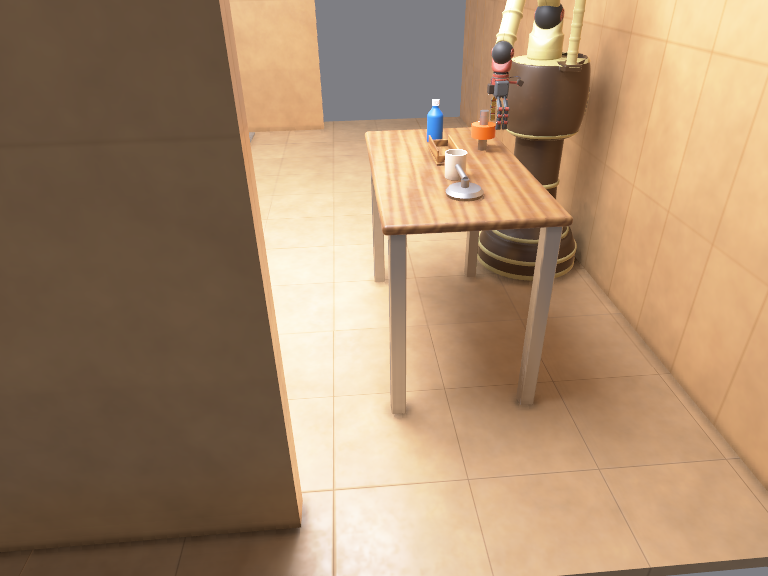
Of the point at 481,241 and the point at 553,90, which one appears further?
the point at 481,241

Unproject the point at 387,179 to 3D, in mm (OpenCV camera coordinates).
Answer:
(13, -400, 1992)

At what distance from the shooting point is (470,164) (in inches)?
83.52

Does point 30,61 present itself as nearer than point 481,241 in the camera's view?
Yes

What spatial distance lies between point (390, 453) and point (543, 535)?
56.1cm

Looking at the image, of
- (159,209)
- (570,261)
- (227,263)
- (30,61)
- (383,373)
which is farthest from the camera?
(570,261)

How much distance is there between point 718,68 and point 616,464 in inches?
55.39

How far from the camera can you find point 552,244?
5.707 feet

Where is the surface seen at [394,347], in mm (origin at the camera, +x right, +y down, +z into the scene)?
(37, 210, 1903)

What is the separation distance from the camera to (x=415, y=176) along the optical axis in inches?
79.32

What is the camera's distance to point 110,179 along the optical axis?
1.065m

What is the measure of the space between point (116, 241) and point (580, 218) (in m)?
2.545

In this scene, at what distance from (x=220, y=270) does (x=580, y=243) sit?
2.386 m

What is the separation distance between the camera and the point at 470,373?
227.0cm

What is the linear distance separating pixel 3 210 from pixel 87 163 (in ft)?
0.684

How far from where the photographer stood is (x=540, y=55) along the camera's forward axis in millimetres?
2489

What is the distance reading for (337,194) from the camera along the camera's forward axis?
4.051 meters

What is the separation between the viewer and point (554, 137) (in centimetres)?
259.2

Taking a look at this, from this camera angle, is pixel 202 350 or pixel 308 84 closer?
pixel 202 350

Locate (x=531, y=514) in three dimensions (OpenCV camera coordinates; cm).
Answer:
(46.1, 70.8, 168.9)

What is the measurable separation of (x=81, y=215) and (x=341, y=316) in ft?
5.358

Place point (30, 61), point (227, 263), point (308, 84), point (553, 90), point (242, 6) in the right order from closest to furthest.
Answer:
point (30, 61) < point (227, 263) < point (553, 90) < point (242, 6) < point (308, 84)

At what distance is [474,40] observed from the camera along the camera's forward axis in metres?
5.167
